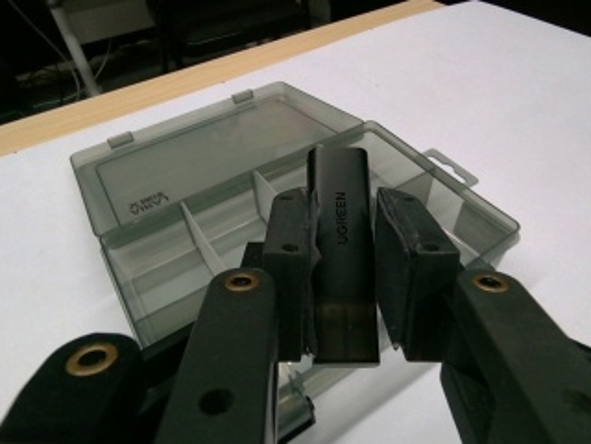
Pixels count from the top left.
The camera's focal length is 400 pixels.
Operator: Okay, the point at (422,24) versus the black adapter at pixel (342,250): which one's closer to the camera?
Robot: the black adapter at pixel (342,250)
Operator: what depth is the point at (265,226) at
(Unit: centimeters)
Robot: 27.4 cm
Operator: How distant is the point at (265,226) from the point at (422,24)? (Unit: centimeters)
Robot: 37.4 cm
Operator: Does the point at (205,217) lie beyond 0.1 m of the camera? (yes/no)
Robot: yes
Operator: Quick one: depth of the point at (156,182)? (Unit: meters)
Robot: 0.309 m
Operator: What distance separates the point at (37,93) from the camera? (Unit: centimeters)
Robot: 156.5 cm
